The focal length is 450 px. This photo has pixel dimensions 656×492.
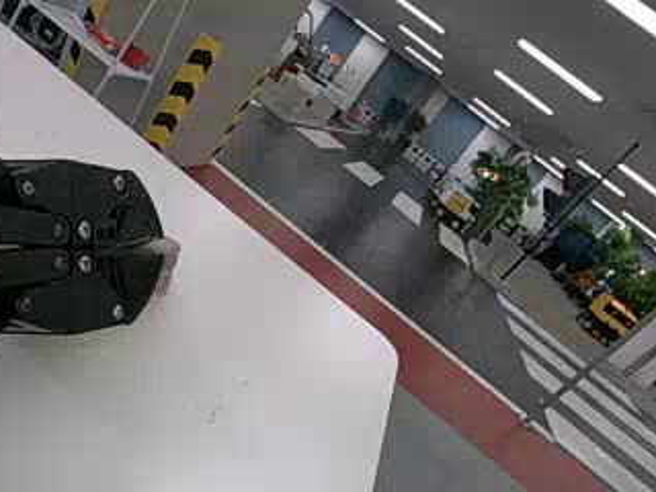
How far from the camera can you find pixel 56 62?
7.949ft

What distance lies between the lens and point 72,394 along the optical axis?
0.267m

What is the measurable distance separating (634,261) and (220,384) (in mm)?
11482

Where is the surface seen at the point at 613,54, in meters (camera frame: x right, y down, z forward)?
(2.679, -1.802, 4.233)

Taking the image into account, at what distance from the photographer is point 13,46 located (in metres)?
0.617

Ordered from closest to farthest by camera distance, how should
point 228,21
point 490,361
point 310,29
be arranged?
point 228,21, point 490,361, point 310,29

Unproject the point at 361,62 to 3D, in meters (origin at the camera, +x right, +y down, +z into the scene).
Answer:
(0.683, -3.777, 9.143)

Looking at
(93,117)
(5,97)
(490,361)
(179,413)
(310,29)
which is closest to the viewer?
(179,413)

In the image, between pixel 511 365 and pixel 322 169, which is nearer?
pixel 511 365

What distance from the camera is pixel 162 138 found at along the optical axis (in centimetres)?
238.2

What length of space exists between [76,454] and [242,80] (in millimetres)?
2747

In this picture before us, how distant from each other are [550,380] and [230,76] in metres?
3.939

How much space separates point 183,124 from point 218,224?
2131mm

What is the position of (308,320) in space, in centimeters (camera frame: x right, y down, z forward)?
(-2.3, 8.7, 51.7)

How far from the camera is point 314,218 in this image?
3757 mm

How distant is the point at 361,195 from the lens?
5.862 metres

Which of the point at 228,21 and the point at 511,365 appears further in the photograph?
the point at 511,365

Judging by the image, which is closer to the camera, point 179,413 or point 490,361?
point 179,413

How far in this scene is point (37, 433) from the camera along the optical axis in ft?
0.776

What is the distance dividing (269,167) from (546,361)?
3546mm

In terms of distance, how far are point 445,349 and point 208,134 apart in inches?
86.74

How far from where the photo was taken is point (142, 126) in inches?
92.01

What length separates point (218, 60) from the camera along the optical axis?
92.22 inches
